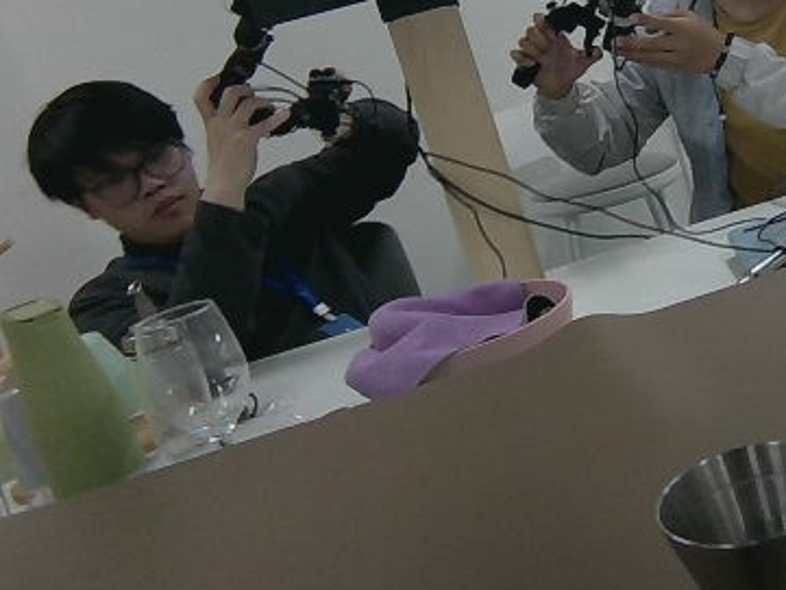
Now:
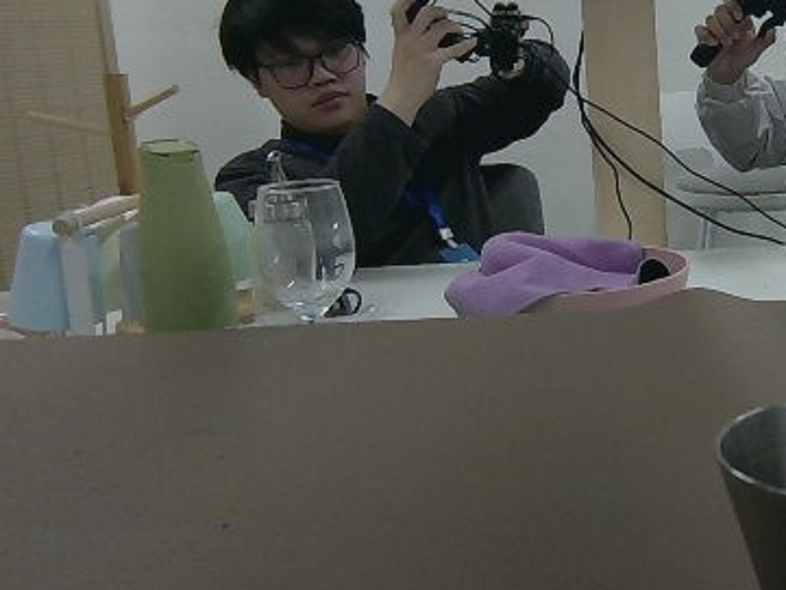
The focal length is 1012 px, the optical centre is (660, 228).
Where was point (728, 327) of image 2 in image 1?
[622, 348]
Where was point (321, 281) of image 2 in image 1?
[219, 400]
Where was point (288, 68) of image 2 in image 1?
[113, 186]
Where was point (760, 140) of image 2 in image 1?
[603, 142]
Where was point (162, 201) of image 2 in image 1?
[38, 366]
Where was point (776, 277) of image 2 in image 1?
[650, 273]
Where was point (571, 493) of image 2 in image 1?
[526, 549]
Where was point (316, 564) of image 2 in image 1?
out of view
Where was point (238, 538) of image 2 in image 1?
out of view
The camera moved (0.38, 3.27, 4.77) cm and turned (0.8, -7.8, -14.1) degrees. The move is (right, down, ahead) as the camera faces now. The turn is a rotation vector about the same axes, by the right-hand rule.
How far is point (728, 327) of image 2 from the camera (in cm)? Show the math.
In image 1: (622, 348)
Lens distortion: small
Without the rotation = (622, 348) rotated by (-0.8, 7.8, 14.1) degrees = (729, 367)
Shift in y = 367 - 327 = 40 px
Pixels from centre = 367 - 228 = 139 px
Depth = (focal length * move down - pixels from centre * move ahead) / shift = (1012 * 3.27 - 139 * 4.77) / 40 = (3309.24 - 663.03) / 40 = 2646.21 / 40 = 66.2 cm
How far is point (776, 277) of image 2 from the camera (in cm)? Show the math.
In image 1: (650, 273)
Lens distortion: small
Without the rotation = (650, 273) rotated by (-0.8, 7.8, 14.1) degrees = (775, 301)
Shift in y = 301 - 277 = 24 px
Pixels from centre = 301 - 228 = 73 px
Depth = (focal length * move down - pixels from centre * move ahead) / shift = (1012 * 3.27 - 73 * 4.77) / 24 = (3309.24 - 348.21) / 24 = 2961.03 / 24 = 123.4 cm
